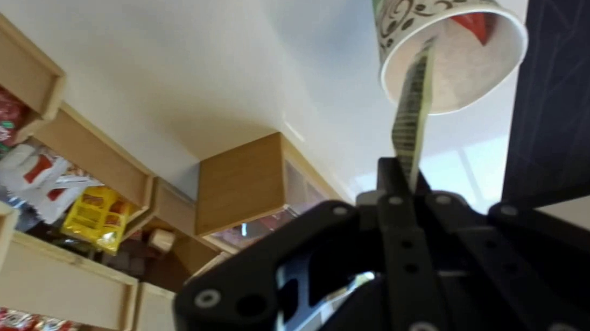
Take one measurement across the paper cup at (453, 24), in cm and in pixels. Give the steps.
Real size ≈ 7.8 cm
Opposite edges: (377, 33), (517, 18)
Apparent size = sqrt((517 - 377)^2 + (33 - 18)^2) = 141 px
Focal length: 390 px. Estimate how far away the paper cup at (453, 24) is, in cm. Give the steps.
Distance from the camera = focal length * real size / apparent size = 390 * 7.8 / 141 = 21.6 cm
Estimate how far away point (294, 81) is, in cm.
38.7
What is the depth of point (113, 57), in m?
0.337
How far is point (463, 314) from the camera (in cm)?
8.3
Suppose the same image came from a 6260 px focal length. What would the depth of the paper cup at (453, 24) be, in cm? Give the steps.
Distance from the camera = focal length * real size / apparent size = 6260 * 7.8 / 141 = 346.3 cm
